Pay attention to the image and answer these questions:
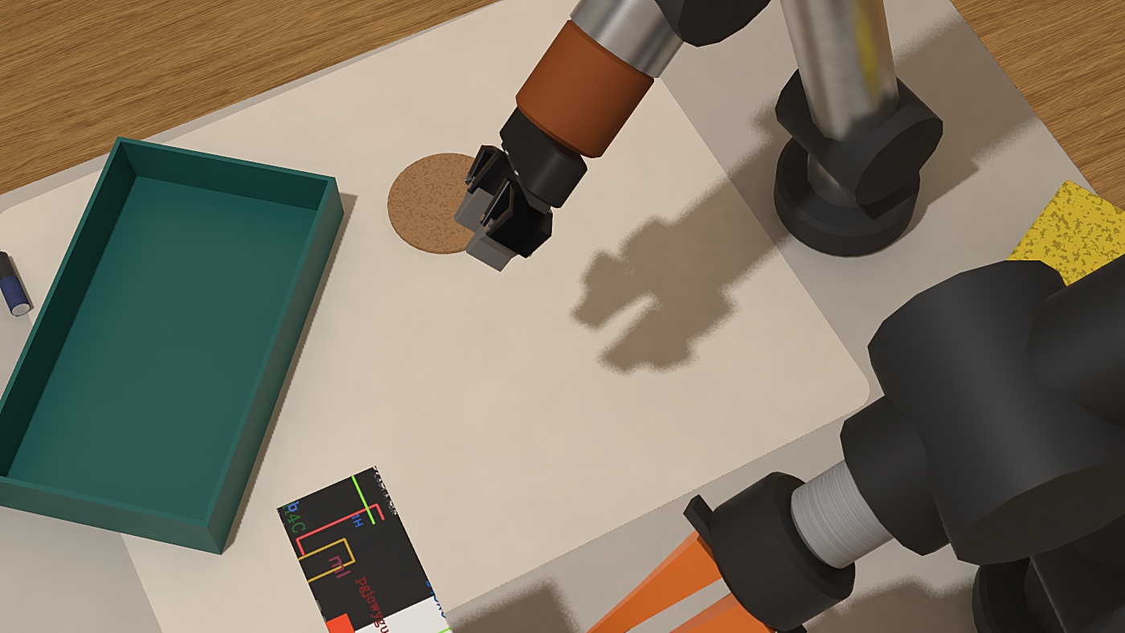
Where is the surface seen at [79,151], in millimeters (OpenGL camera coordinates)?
(-678, 232, -2495)

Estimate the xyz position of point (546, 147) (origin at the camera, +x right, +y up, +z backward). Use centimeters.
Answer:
(-0.9, 9.2, -96.8)

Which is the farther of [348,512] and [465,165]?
[465,165]

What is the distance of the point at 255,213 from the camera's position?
1317 mm

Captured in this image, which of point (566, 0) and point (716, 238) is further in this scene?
point (566, 0)

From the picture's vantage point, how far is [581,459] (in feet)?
3.978

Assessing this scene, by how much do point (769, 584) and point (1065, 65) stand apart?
182.5 cm

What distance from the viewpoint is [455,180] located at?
132.4cm

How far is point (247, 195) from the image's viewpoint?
1.322 m

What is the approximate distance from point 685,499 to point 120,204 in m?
0.475

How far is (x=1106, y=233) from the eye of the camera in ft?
4.094

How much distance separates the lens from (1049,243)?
4.085ft

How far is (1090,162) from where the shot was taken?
2.432 meters

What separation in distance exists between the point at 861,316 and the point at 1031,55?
139.4cm

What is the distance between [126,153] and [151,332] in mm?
141

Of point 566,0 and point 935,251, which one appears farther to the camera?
point 566,0

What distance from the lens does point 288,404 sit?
1.241m
